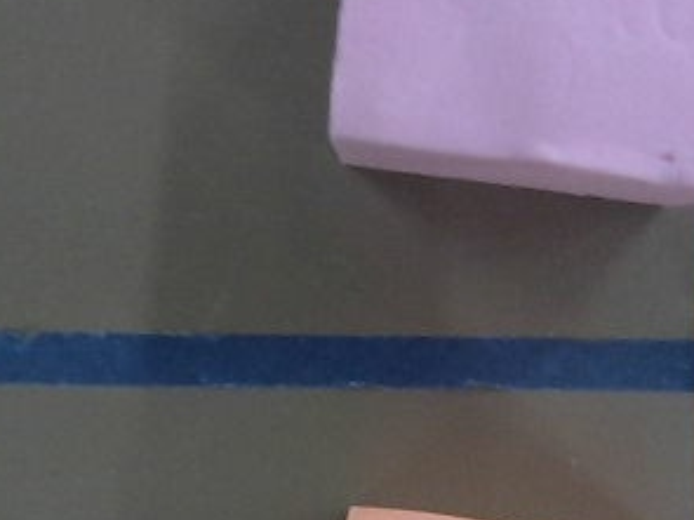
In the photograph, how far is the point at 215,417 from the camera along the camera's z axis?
19.9cm

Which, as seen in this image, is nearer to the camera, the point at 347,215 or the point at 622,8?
the point at 622,8

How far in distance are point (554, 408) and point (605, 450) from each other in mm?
12

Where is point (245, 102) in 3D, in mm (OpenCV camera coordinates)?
(-18, -28, 196)

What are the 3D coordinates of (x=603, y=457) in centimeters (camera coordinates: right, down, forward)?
(4.6, 3.6, 19.8)

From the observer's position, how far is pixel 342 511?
0.199 metres

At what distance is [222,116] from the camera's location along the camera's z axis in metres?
0.196

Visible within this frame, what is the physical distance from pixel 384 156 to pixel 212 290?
5.8cm

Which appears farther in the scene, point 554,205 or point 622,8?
point 554,205

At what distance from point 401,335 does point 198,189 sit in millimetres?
44

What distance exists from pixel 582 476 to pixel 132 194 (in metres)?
0.095

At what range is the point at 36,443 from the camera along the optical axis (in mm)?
199

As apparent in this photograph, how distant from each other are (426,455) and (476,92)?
8.0 cm

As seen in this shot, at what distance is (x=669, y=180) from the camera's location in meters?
0.142

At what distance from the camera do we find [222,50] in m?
0.196

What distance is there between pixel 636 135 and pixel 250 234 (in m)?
0.079

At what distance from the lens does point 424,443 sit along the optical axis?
19.8 cm

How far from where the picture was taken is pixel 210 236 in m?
0.197

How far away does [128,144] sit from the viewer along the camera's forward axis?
19.7 centimetres

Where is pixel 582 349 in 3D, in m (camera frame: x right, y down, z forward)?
(0.042, 0.016, 0.196)
